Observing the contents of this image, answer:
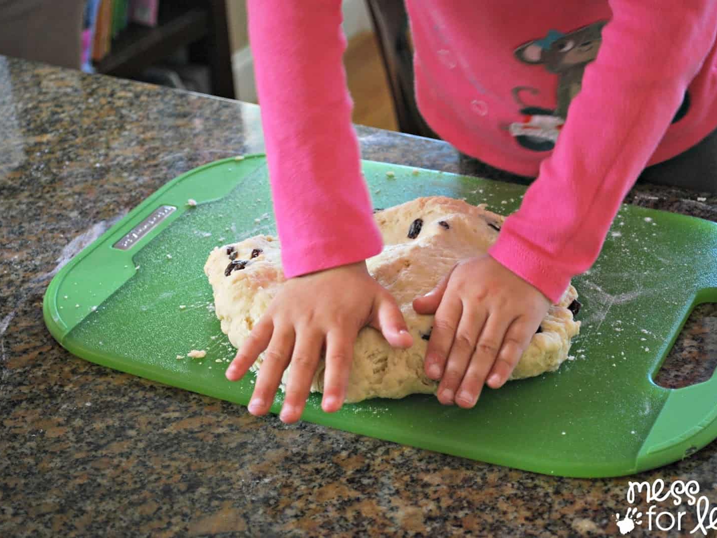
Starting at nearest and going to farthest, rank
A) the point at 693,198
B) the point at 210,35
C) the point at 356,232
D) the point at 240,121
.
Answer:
the point at 356,232, the point at 693,198, the point at 240,121, the point at 210,35

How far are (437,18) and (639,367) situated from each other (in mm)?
519

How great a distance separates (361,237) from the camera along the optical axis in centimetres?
83

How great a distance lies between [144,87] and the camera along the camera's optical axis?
4.65 ft

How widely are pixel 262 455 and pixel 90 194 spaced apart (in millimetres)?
561

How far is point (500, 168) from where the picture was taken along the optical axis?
1169 mm

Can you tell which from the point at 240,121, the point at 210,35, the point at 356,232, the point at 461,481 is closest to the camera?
the point at 461,481

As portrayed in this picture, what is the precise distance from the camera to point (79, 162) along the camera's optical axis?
1225 mm

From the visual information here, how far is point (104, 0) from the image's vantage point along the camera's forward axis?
2.39m

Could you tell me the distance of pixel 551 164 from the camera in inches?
32.9

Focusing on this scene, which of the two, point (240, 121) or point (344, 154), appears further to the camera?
point (240, 121)

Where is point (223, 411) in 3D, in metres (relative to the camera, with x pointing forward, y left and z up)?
(0.79, 0.12, -0.13)

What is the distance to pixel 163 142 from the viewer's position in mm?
1262

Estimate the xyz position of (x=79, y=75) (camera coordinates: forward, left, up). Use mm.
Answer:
(1444, 458, 318)

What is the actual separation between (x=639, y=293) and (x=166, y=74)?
6.61ft

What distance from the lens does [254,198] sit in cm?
111

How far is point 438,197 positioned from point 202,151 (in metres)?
0.40

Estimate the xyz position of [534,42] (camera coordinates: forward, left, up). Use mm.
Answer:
(1038, -208, 268)

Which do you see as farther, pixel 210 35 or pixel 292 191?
pixel 210 35

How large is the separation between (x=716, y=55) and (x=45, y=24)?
139cm

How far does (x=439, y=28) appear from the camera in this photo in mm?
1103

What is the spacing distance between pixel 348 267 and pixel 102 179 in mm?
513
